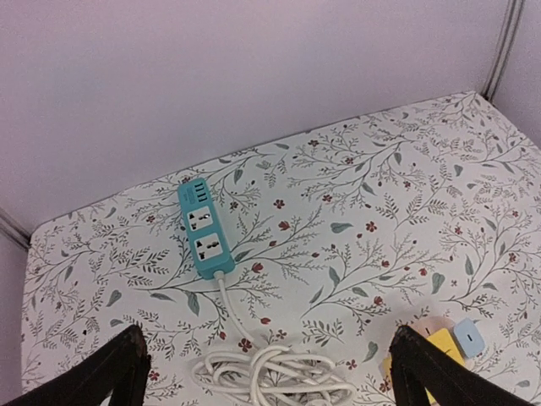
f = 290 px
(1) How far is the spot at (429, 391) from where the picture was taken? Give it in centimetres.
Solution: Roughly 6.2 cm from the viewpoint.
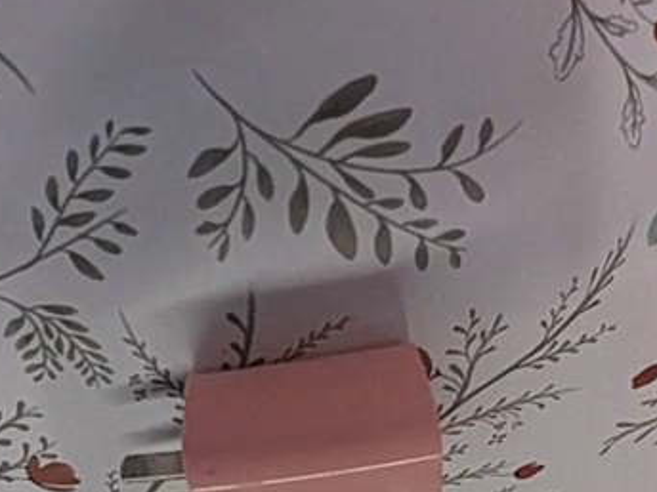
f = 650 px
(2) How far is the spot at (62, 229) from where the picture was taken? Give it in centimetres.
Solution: Roughly 10.3 cm from the viewpoint.
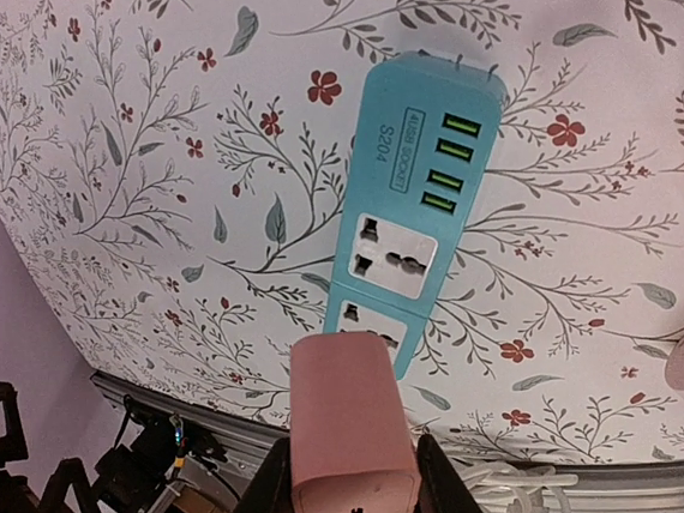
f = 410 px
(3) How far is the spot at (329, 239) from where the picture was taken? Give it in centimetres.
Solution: Roughly 21.8 cm from the viewpoint.
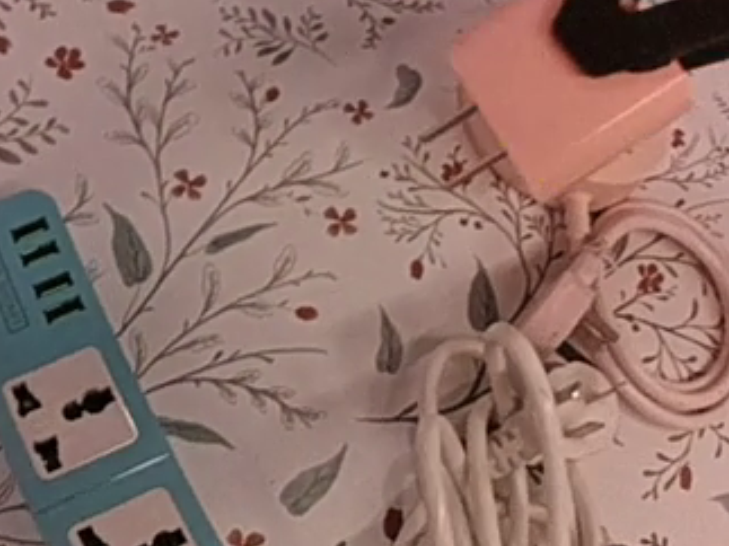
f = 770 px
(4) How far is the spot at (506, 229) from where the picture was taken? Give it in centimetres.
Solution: Roughly 32.8 cm from the viewpoint.
